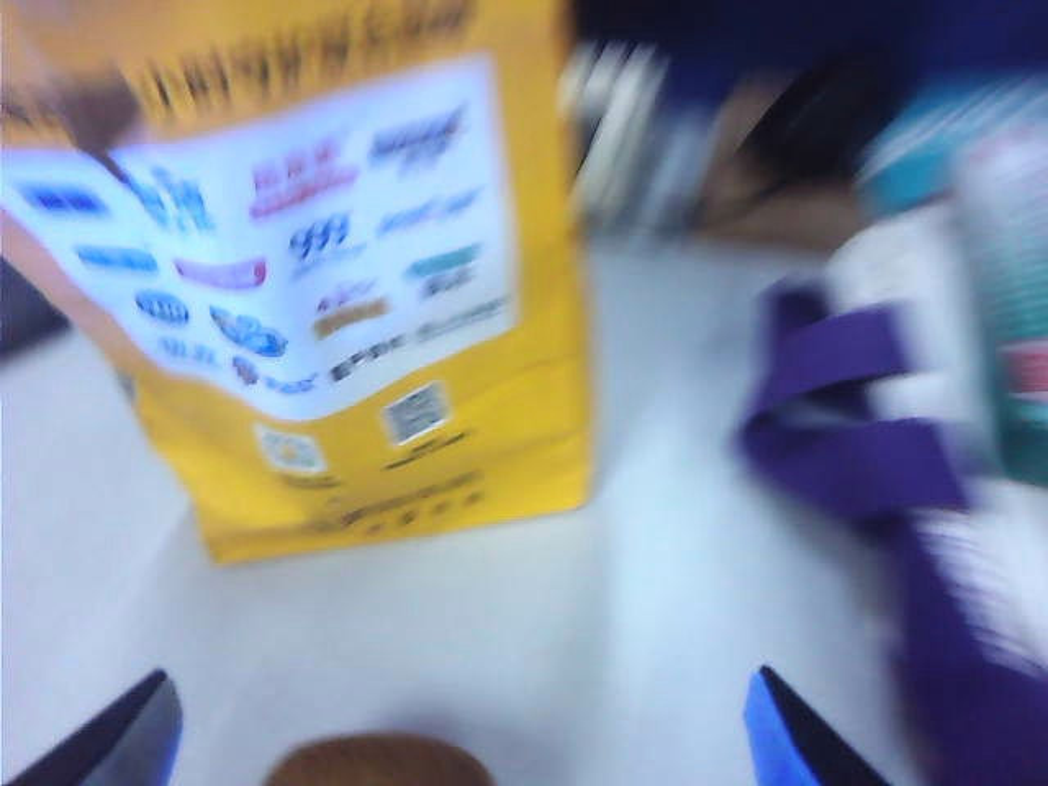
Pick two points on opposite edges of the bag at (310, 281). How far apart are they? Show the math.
True size ≈ 14.6 cm
Edges: (31, 281), (580, 281)
Size in pixels = 580 - 31 = 549 px
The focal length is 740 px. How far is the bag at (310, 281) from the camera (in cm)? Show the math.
Depth = focal length · true size / size in pixels = 740 · 14.6 / 549 = 19.7 cm
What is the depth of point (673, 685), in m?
0.260
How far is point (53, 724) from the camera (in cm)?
25.6
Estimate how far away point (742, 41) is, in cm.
52.1
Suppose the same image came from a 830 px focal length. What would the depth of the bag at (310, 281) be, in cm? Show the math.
Depth = focal length · true size / size in pixels = 830 · 14.6 / 549 = 22.1 cm
